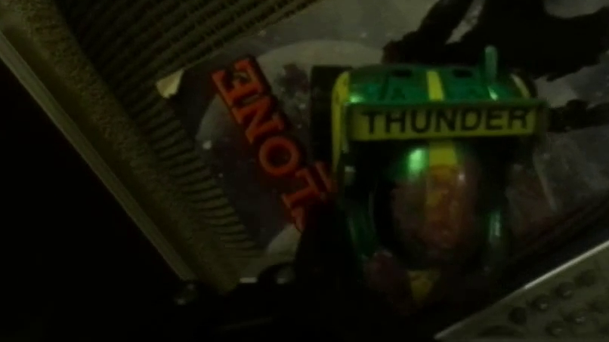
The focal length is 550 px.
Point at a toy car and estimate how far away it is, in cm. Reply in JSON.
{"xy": [429, 128], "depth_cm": 14.4}
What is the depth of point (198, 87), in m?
0.168
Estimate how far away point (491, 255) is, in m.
0.164
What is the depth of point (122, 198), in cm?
87.9
